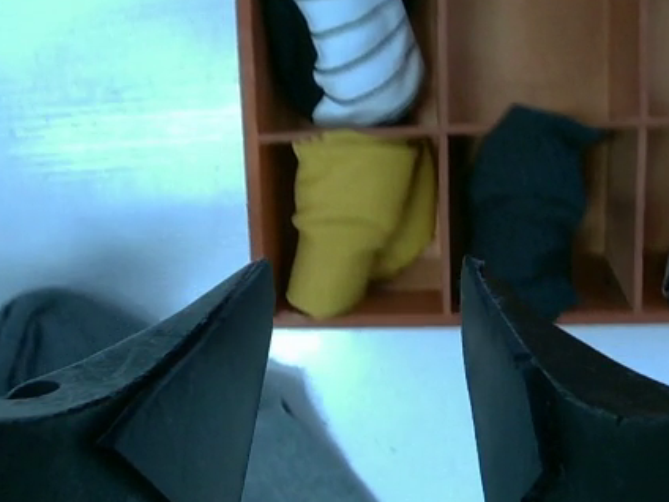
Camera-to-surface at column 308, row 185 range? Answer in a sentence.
Seen from the camera, the surface at column 308, row 185 lies at a depth of 10.9 in.
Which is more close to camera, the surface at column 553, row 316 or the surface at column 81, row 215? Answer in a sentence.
In the comparison between the surface at column 553, row 316 and the surface at column 81, row 215, the closer to the camera is the surface at column 553, row 316.
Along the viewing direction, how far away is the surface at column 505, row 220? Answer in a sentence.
From the viewpoint of this photo, the surface at column 505, row 220 is 10.3 in away.
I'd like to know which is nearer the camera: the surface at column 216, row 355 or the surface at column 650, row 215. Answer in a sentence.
Comparing the surface at column 216, row 355 and the surface at column 650, row 215, the smaller distance from the camera belongs to the surface at column 216, row 355.
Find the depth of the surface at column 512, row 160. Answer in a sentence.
The depth at the surface at column 512, row 160 is 10.0 in.
